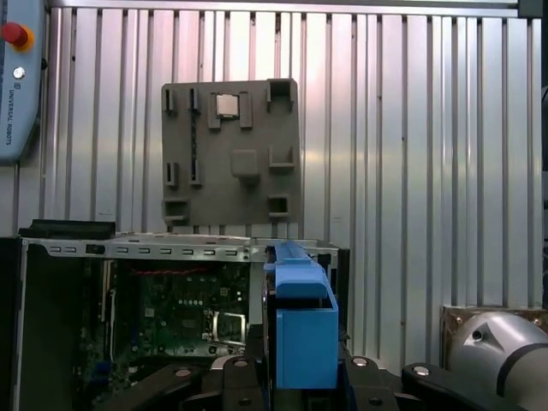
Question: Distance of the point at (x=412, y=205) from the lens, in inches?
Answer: 20.6in

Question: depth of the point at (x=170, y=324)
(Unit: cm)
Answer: 49.5cm

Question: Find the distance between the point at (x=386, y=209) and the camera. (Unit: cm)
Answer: 52.3cm

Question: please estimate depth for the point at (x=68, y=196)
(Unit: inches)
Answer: 20.4in

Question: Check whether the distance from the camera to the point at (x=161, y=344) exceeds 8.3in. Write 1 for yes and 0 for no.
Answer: 1

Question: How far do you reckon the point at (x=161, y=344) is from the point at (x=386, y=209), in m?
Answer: 0.393m

